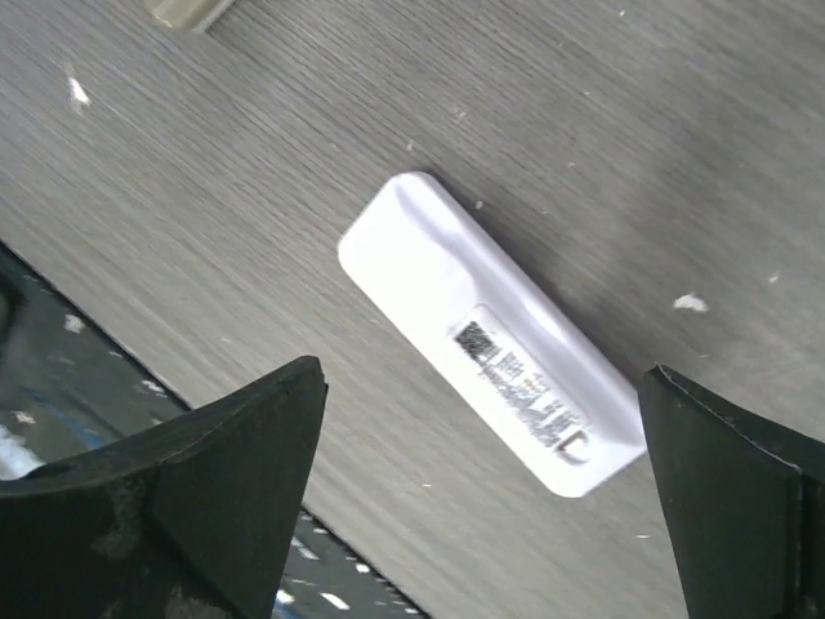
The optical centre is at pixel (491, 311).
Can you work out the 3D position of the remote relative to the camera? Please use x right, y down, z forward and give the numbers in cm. [-2.1, -1.6, 19.7]
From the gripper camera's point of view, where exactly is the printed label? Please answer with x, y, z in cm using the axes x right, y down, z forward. [0.2, 0.9, 19.6]
